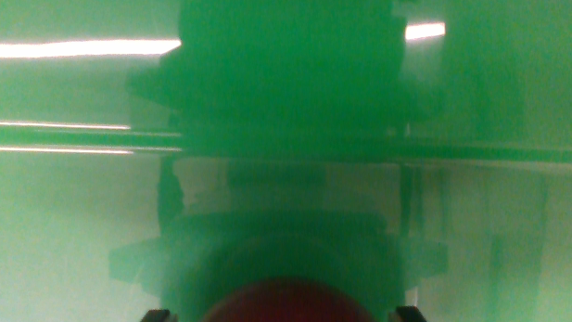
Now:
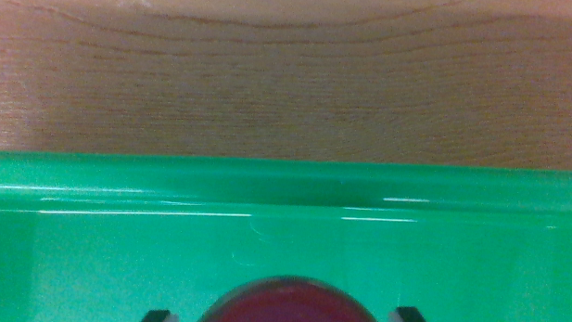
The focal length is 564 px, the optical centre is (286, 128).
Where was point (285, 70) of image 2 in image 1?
out of view
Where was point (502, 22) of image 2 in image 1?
out of view
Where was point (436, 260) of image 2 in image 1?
out of view
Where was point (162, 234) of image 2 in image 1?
[80, 191]
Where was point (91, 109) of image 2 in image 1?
out of view
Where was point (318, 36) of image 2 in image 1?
out of view
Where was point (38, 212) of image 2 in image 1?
out of view
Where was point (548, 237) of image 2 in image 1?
out of view
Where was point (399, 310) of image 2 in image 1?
on the gripper
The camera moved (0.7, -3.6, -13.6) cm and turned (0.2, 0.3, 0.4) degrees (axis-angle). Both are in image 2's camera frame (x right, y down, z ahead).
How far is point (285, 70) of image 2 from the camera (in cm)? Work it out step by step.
Match in image 1: out of view, so can't triangulate
Estimated depth ≈ 29.6 cm
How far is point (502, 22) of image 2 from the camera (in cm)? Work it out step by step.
Match in image 1: out of view, so can't triangulate
Estimated depth ≈ 29.8 cm
